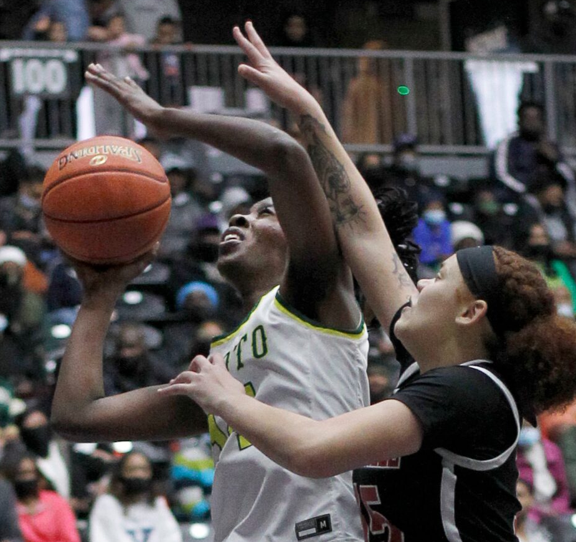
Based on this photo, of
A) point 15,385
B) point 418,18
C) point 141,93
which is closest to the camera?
point 141,93

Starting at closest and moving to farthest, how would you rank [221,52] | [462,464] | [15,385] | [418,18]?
[462,464] → [15,385] → [221,52] → [418,18]

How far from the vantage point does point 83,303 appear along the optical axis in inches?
256

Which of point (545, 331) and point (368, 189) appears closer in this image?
point (545, 331)

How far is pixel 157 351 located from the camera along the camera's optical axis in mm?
15375

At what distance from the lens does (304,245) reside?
5872 mm

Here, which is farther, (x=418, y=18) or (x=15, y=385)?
(x=418, y=18)

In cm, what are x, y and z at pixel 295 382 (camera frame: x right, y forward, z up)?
(2, 589, -30)

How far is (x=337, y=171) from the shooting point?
624 centimetres

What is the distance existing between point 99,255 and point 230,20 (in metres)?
17.8

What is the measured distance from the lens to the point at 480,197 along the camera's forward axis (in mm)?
18952

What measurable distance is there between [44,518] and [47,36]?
23.7 feet

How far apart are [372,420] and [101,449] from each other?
8.68 meters

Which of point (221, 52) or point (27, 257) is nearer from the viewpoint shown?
point (27, 257)

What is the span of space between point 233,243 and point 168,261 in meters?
10.1

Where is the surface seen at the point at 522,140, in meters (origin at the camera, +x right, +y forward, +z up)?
(2.13, 19.74, 1.19)

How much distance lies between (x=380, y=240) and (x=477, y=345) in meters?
0.78

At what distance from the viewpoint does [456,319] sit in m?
5.30

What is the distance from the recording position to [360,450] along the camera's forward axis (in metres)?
4.83

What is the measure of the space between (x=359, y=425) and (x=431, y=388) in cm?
26

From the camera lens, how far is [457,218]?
18.5m

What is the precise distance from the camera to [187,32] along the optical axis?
930 inches

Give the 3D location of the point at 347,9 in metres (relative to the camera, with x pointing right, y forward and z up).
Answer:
(0.67, 24.65, 2.97)
